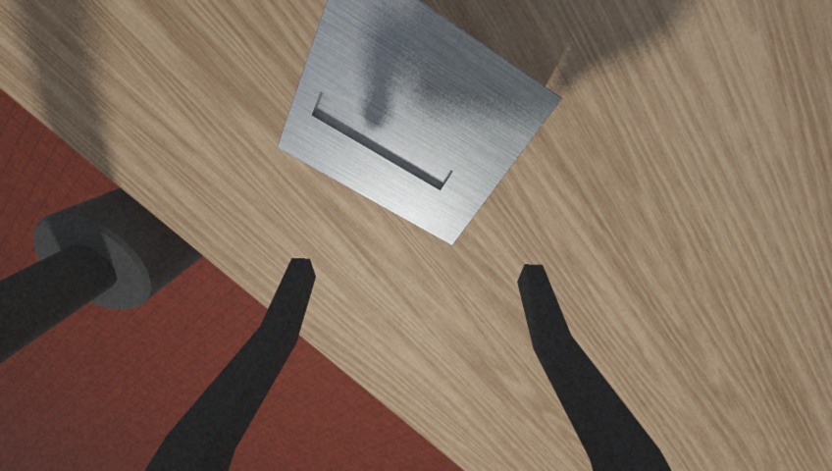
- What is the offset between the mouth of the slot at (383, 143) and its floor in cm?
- 0.5 cm
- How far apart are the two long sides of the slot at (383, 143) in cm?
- 1.3 cm
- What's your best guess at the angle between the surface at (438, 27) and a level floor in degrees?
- 0°
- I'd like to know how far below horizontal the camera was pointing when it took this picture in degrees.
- 61°
